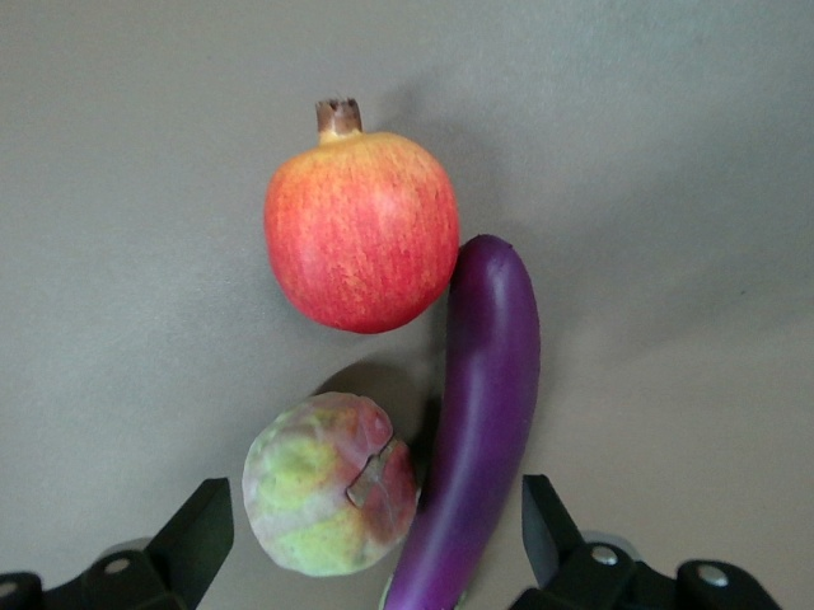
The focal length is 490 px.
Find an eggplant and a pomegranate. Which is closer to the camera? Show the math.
Eggplant: pixel (486, 407), depth ≈ 19.8 cm
Pomegranate: pixel (363, 229), depth ≈ 15.2 cm
Compare the depths: 15.2 < 19.8
Closer: pomegranate
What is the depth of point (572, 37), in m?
0.20
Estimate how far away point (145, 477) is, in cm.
26.8
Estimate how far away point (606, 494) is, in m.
0.25
